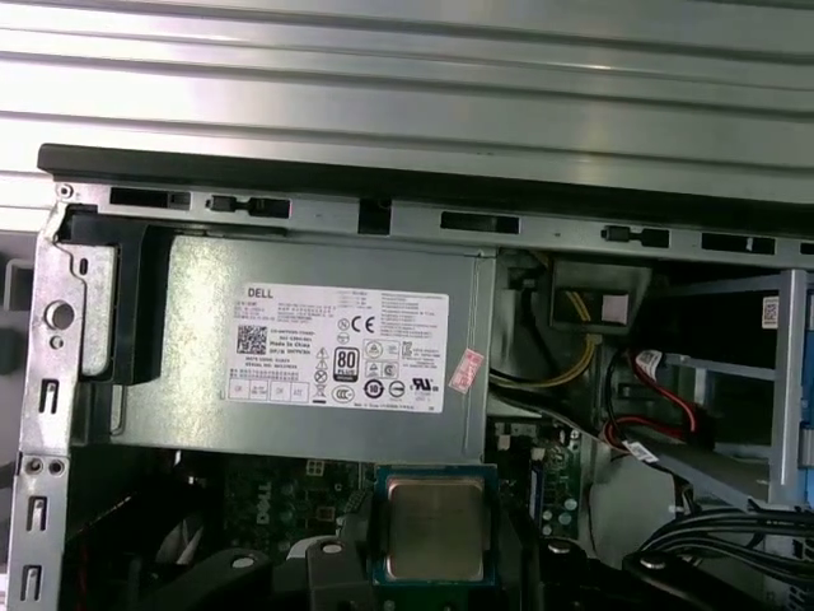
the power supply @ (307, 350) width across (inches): 3
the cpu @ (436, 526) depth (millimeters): 149
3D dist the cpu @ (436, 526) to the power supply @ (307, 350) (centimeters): 7
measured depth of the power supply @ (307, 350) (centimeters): 18
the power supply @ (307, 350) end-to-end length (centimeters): 11
